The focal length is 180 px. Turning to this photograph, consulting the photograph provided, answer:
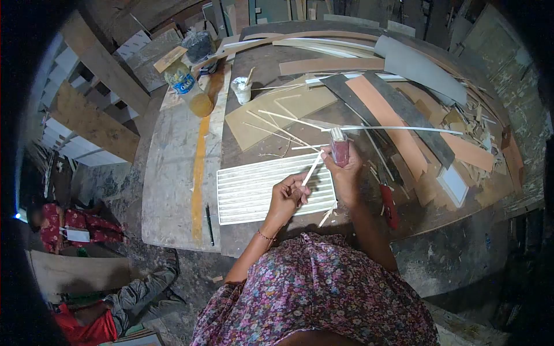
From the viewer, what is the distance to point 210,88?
27.98 inches

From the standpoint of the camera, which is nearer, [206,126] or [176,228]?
[176,228]

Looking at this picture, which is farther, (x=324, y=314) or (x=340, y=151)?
(x=340, y=151)

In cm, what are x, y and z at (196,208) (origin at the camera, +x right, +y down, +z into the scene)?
(-32.0, 10.4, 56.2)

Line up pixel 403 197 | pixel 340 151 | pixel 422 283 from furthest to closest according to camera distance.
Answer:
pixel 422 283 > pixel 403 197 > pixel 340 151

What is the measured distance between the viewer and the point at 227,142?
55.2 centimetres

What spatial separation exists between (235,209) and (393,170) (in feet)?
1.626

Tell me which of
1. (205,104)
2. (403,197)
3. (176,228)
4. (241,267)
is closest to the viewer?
(241,267)

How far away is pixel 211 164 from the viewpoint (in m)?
0.604

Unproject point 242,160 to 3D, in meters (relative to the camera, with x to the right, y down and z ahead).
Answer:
(-0.140, -0.058, 0.541)

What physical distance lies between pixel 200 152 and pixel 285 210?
1.519 ft

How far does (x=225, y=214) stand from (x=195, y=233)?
17.1 centimetres

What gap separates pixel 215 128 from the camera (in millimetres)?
641

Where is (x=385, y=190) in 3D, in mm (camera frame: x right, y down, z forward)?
(298, 36, 477)

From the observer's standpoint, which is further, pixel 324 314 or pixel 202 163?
pixel 202 163

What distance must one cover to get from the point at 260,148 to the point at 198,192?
0.276 m

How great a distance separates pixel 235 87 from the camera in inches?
20.39

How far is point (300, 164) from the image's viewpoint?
1.697ft

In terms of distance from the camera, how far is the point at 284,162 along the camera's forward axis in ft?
1.686

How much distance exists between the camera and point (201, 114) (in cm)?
64.8

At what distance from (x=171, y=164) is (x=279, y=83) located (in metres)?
0.547

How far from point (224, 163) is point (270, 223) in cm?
30.0

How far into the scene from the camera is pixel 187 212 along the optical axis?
0.566 m
